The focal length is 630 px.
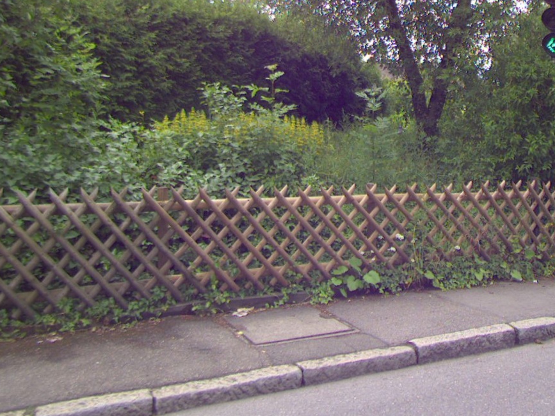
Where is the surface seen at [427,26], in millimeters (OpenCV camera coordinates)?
(2778, -3233, 11254)

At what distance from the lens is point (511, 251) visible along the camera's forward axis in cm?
700

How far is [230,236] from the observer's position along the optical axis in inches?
246

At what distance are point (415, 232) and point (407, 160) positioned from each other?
124 centimetres

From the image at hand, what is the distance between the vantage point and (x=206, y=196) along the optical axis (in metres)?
6.06

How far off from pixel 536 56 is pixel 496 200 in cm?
238

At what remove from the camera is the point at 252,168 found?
6.73 meters

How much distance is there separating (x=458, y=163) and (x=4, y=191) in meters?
5.71

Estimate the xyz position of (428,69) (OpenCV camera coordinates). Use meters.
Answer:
(2.27, -1.99, 9.18)

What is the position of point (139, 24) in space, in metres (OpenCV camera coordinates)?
(-1.99, -2.59, 9.25)

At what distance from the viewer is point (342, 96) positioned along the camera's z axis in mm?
13537

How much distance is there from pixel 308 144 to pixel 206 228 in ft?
7.00

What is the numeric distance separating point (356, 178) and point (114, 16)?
4.40 meters

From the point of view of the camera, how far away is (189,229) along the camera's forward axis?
550 centimetres

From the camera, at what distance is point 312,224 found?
6.00 metres

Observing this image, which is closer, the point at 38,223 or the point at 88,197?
the point at 38,223

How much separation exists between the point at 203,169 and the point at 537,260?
3914mm

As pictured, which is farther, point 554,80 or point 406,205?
point 554,80

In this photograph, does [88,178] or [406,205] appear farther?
[406,205]

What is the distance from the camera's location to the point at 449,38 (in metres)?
9.49

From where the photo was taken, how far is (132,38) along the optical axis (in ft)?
29.8

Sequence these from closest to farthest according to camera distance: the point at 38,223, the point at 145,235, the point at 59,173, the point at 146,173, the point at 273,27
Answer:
the point at 38,223 < the point at 145,235 < the point at 59,173 < the point at 146,173 < the point at 273,27

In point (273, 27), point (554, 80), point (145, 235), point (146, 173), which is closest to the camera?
point (145, 235)
